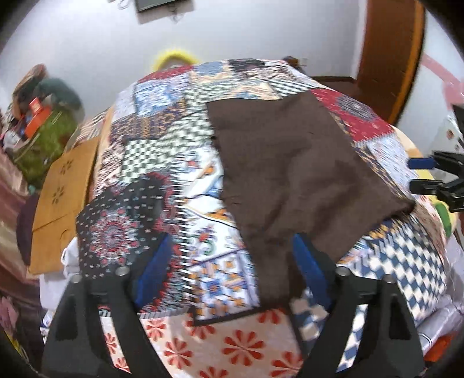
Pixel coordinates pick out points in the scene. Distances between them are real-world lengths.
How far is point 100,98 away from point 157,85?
1.04 m

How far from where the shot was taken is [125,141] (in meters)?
0.43

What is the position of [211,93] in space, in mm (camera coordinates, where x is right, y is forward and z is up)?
(-63, 507, 299)

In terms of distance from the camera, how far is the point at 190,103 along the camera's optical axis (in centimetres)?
49.7

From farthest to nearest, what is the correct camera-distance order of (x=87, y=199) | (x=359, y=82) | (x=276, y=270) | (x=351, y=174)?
(x=359, y=82) > (x=87, y=199) > (x=351, y=174) > (x=276, y=270)

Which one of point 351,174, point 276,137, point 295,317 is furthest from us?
point 276,137

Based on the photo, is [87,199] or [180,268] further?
[87,199]

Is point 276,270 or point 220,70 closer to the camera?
point 276,270

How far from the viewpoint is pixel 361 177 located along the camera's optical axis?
221 mm

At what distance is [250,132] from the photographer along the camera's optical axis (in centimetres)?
30.8

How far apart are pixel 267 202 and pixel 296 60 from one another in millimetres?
1018

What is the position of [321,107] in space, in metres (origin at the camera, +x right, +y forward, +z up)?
(0.198, 0.332, 0.179)

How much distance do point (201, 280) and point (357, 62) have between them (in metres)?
2.66

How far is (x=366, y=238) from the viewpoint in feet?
0.52

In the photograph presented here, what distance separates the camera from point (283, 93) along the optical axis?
39.6 centimetres

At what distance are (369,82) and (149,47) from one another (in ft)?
7.75

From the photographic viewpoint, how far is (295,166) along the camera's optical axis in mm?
245

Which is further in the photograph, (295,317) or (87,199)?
(87,199)

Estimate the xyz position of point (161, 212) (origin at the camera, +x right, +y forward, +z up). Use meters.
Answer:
(-0.111, 0.266, -0.037)

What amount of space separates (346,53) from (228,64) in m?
1.94

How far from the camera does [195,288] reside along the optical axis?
0.18 meters

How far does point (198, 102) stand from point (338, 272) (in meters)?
0.55

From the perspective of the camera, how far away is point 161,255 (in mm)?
89
